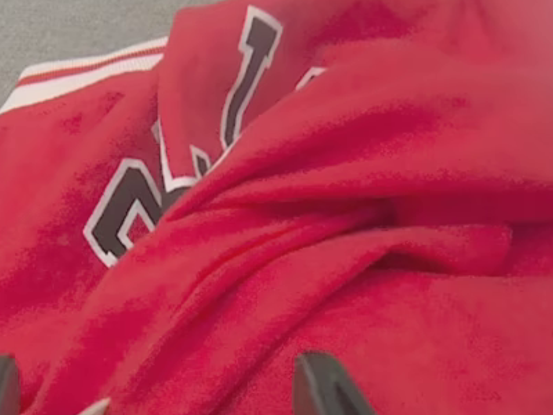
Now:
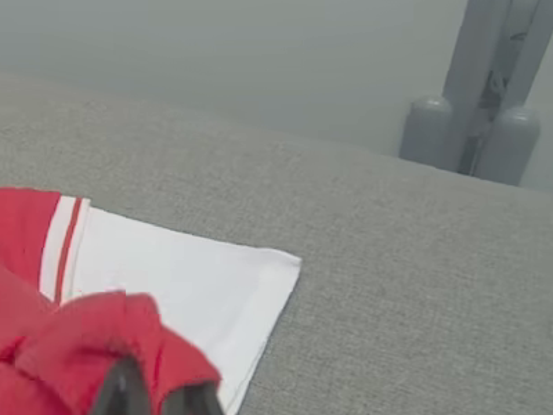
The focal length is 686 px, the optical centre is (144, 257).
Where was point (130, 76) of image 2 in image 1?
out of view
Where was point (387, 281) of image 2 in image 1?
out of view
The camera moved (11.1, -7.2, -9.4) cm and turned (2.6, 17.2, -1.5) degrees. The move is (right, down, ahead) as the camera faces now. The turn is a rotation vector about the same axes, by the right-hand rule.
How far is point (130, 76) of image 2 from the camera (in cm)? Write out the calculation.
Same point in image 1: out of view, so can't triangulate
Depth by eye: about 75.3 cm
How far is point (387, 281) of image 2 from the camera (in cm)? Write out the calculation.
Same point in image 1: out of view, so can't triangulate
Depth by eye: about 31.9 cm
